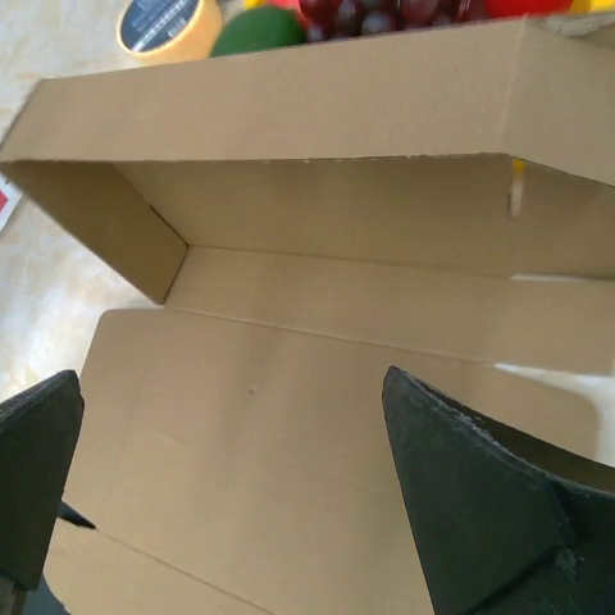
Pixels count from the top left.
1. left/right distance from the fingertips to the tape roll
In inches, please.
3.0 to the left
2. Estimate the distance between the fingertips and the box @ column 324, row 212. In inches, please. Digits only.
7.4
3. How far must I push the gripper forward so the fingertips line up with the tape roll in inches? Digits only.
17.0
